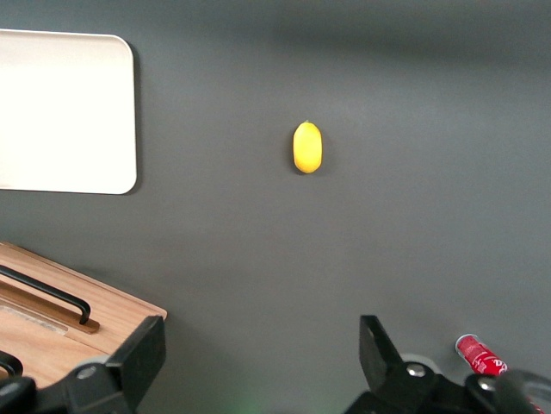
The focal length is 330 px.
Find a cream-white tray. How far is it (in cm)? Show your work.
Location: (61, 113)
Opposite edges: (68, 33), (68, 192)
Size in the image = 192 - 33 = 159 px
True size ≈ 27.0 cm
Distance = focal length * true size / size in the image = 330 * 27.0 / 159 = 56.0 cm
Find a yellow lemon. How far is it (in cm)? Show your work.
Location: (307, 147)
Opposite edges: (307, 121), (307, 173)
Size in the image = 173 - 121 = 52 px
True size ≈ 8.7 cm
Distance = focal length * true size / size in the image = 330 * 8.7 / 52 = 55.2 cm
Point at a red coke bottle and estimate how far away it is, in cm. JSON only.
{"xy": [476, 354], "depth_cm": 60.3}
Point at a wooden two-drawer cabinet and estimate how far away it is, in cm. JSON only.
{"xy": [52, 320], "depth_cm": 47.7}
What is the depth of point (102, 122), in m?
0.574
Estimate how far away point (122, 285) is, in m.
0.626
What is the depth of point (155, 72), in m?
0.564
